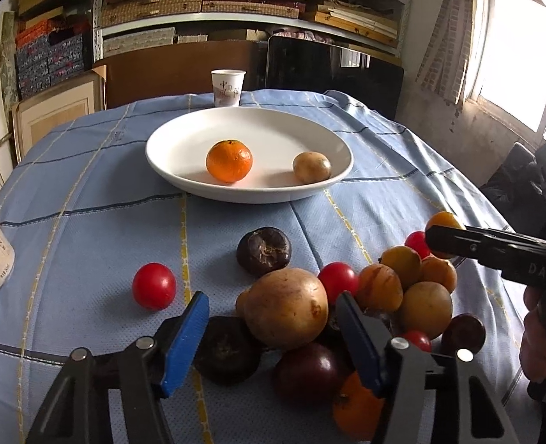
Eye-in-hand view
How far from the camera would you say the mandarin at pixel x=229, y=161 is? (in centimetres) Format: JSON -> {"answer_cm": 22.7}
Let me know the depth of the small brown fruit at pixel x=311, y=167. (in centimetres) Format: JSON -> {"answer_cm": 24.6}
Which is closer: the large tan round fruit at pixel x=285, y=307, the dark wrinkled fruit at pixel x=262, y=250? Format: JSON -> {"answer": "large tan round fruit"}
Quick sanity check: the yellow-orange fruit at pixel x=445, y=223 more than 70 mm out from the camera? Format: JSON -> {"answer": true}
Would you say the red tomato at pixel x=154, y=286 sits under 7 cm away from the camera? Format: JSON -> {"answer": false}
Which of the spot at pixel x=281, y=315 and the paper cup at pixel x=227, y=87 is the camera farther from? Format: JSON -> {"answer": "paper cup at pixel x=227, y=87"}
